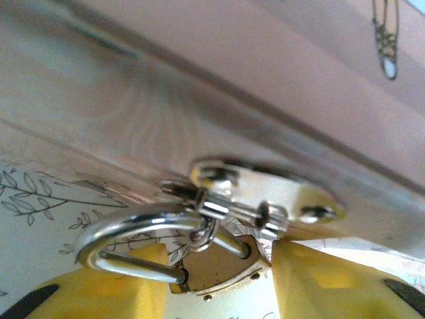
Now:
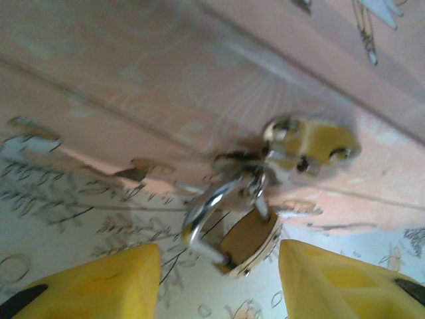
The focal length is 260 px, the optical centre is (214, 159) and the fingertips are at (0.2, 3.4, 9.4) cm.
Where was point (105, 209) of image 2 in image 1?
[80, 203]
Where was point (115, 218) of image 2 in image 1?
[91, 214]
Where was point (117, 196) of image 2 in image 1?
[94, 192]
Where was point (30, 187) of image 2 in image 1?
[1, 174]
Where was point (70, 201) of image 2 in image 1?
[44, 192]
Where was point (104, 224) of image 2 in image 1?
[78, 220]
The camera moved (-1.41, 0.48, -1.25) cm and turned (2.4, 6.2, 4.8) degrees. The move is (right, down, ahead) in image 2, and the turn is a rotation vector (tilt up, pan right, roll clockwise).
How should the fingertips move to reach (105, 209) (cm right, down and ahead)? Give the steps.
Same point in image 1: (80, 203)
Lens distortion: small
With the camera's turn undone = (80, 203) rotated by (-2.4, -6.2, -4.8) degrees = (46, 231)
Disparity in x = 46 - 105 = -59 px
Pixels from centre = 46 - 214 = -168 px
Depth = (focal length × move right - pixels from centre × move ahead) / disparity = (260 × (-1.41) - (-168) × (-1.25)) / (-59) = (-366.6 - 210) / (-59) = -576.6 / (-59) = 9.8 cm
Right of the camera = (x - centre x) × depth / focal length = (105 - 214) × 9.8 / 260 = -4.1 cm
Down from the camera = (y - centre y) × depth / focal length = (209 - 159) × 9.8 / 260 = 1.9 cm
From the fingertips = (right, down, depth) - fingertips = (-4.1, 1.9, 9.8) - (0.2, 3.4, 9.4) = (-4.3, -1.5, 0.4) cm
Would closing now pinch that exact spot? maybe
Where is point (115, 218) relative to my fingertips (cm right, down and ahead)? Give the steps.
Same point in image 1: (91, 214)
Lens distortion: small
With the camera's turn undone = (91, 214) rotated by (-2.4, -6.2, -4.8) degrees = (59, 241)
Disparity in x = 59 - 115 = -56 px
Pixels from centre = 59 - 214 = -155 px
Depth = (focal length × move right - pixels from centre × move ahead) / disparity = (260 × (-1.41) - (-155) × (-1.25)) / (-56) = (-366.6 - 193.75) / (-56) = -560.35 / (-56) = 10.0 cm
Right of the camera = (x - centre x) × depth / focal length = (115 - 214) × 10.0 / 260 = -3.8 cm
Down from the camera = (y - centre y) × depth / focal length = (218 - 159) × 10.0 / 260 = 2.3 cm
From the fingertips = (right, down, depth) - fingertips = (-3.8, 2.3, 10.0) - (0.2, 3.4, 9.4) = (-4.0, -1.1, 0.6) cm
Would closing now pinch that exact spot? maybe
